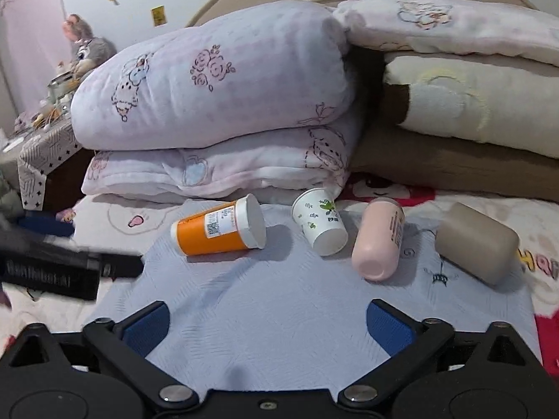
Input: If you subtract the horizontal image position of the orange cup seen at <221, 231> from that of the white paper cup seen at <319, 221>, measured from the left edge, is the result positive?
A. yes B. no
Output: A
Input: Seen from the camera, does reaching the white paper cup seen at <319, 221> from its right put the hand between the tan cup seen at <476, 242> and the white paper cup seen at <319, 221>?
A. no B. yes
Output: B
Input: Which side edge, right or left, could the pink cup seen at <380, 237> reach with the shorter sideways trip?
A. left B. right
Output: B
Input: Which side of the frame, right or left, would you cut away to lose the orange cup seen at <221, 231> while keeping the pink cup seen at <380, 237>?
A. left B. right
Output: A
